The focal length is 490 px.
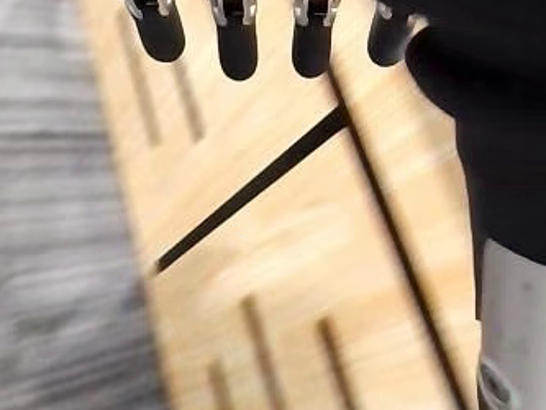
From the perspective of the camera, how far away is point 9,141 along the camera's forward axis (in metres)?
0.658

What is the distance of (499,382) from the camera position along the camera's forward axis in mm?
88

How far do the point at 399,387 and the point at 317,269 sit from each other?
110mm

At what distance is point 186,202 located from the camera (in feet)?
1.908

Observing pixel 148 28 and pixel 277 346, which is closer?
pixel 148 28

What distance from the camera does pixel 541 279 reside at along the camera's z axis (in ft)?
0.234

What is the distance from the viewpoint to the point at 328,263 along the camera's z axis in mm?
403

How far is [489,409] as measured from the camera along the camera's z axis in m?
0.095

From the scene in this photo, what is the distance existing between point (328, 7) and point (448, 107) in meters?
0.107

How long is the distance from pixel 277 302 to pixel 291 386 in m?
0.073

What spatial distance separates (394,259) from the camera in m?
0.354

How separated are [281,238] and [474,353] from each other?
7.55 inches

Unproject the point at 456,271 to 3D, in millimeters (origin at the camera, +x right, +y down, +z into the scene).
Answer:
(119, 43, 318)

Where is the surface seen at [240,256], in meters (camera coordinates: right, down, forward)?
(-0.032, 0.051, 0.498)

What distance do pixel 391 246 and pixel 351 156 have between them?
7.6cm

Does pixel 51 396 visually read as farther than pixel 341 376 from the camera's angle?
Yes

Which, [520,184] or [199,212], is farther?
[199,212]

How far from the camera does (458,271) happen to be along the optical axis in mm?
317

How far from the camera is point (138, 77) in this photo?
0.665m

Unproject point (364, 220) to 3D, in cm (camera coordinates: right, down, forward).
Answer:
(7.0, 1.2, 37.2)

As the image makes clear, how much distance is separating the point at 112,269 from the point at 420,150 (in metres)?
0.456

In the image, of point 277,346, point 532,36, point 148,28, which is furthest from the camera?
point 277,346

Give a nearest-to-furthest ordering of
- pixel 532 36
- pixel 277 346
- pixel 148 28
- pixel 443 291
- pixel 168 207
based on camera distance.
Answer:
pixel 532 36 < pixel 148 28 < pixel 443 291 < pixel 277 346 < pixel 168 207
